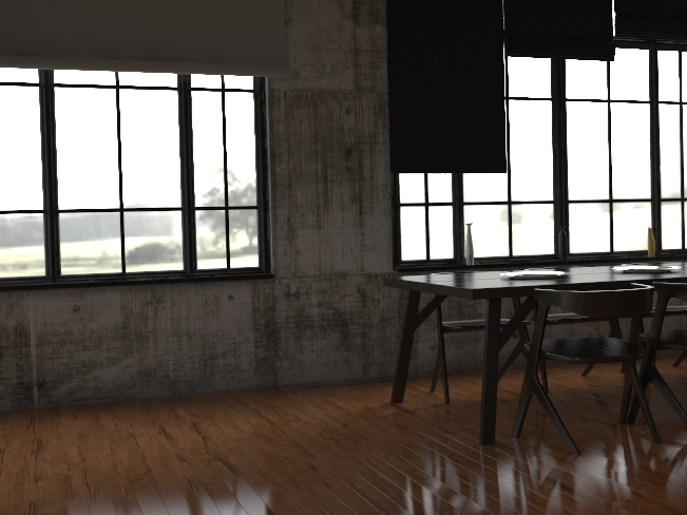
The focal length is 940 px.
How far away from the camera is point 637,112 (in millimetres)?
9642

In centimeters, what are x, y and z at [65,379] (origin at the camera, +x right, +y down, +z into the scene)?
(-227, 100, 787)

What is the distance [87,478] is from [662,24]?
286 inches

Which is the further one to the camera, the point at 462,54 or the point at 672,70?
the point at 672,70

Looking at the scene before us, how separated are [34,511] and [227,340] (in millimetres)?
3428

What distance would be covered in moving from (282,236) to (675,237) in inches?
171

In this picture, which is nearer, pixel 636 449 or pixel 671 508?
pixel 671 508

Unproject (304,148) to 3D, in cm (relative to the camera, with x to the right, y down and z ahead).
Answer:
(-35, -98, 844)

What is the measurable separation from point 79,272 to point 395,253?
2.81 m

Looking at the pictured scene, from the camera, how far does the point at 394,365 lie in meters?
8.76

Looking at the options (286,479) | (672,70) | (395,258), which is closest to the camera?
(286,479)

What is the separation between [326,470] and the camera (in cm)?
549

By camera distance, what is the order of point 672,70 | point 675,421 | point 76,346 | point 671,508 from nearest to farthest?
point 671,508 → point 675,421 → point 76,346 → point 672,70

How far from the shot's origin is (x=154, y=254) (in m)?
8.16

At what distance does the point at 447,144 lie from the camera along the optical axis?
889 cm

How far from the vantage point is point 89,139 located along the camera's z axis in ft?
26.1

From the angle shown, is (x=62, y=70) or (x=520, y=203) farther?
(x=520, y=203)

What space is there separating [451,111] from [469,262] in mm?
1457

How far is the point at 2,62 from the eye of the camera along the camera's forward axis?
7.52 m

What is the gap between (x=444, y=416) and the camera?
269 inches

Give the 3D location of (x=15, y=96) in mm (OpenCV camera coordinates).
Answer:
(-2655, -1307, 7785)

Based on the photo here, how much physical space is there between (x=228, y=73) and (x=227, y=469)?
3752 mm

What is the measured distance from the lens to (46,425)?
708cm
